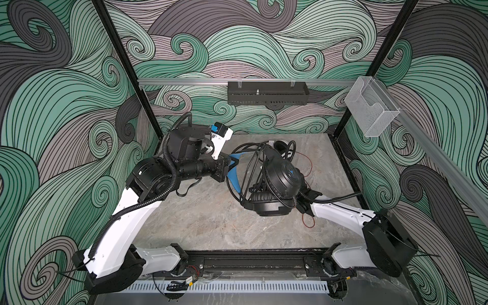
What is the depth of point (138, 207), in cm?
35.0
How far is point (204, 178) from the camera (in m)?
1.030
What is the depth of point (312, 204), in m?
0.605
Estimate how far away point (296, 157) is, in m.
1.130
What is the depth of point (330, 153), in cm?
116.2
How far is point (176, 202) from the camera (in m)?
0.937
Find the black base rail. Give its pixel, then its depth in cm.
(316, 260), 76.3 cm
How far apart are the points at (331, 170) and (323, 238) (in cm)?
39.9
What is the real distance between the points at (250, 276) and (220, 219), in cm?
26.3
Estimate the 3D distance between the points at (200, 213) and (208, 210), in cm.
3.8
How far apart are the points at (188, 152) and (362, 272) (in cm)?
83.5
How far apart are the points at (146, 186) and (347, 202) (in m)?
0.962
